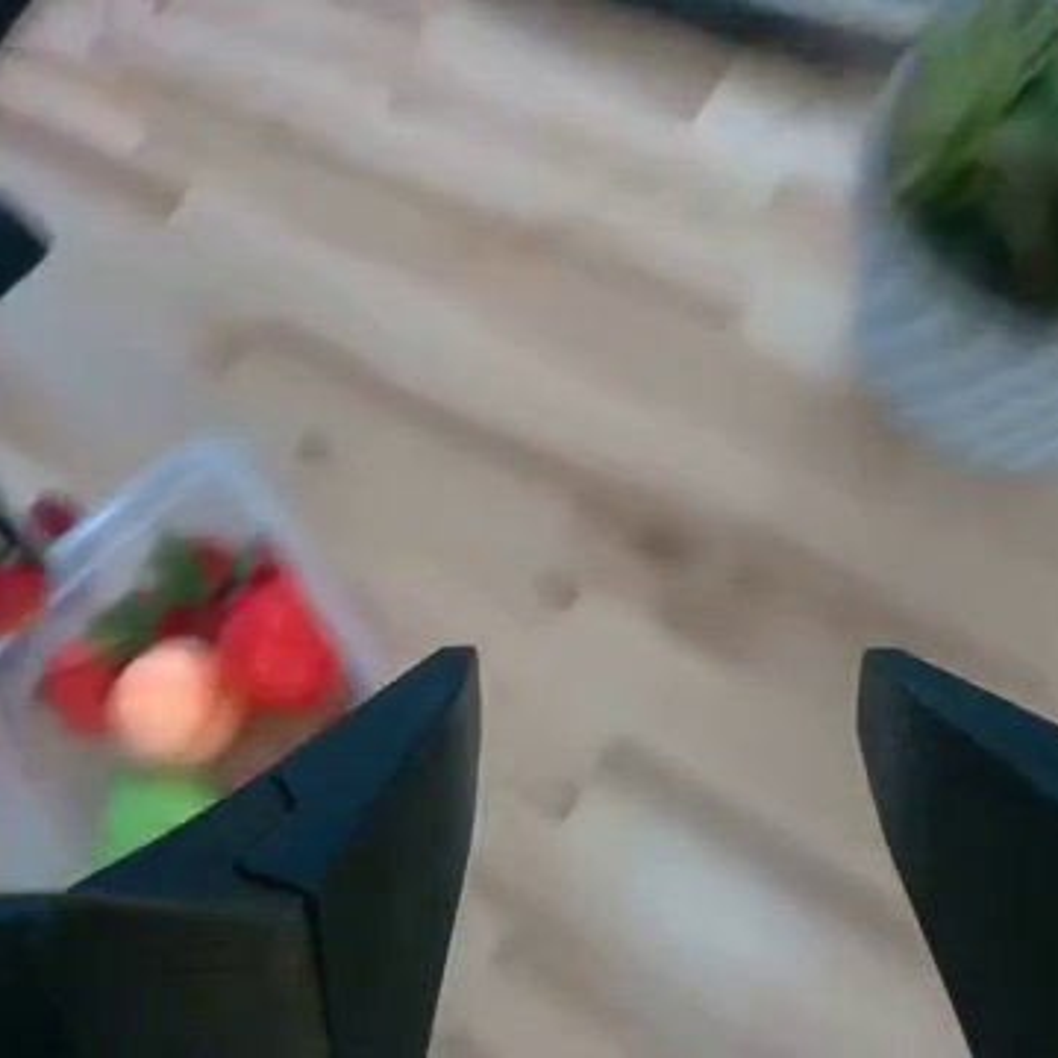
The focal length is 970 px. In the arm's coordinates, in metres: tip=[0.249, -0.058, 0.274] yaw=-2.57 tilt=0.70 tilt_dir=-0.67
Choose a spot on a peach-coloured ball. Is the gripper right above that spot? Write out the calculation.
Peach-coloured ball: pixel (174, 709)
Going straight down, the gripper lands at: (822, 780)
Gap right in the image ≈ -0.252 m
Gap up in the image ≈ 0.026 m
Image right, in the arm's axes = (cos(yaw), sin(yaw)) = (cos(-2.57), sin(-2.57)) = (-0.841, -0.541)
Image up, in the arm's axes = (-sin(yaw), cos(yaw)) = (0.541, -0.841)
Move = gap right × image right + gap up × image up = -0.252 × (-0.841, -0.541) + 0.026 × (0.541, -0.841) = (0.226, 0.114) m
Goal = tip + move = (0.249, -0.058) + (0.226, 0.114) = (0.475, 0.056) m
Distance to move = √(0.226² + 0.114²) = 0.253 m
Lined up (within 0.02 m)? 0.253 ≥ 0.02, so no
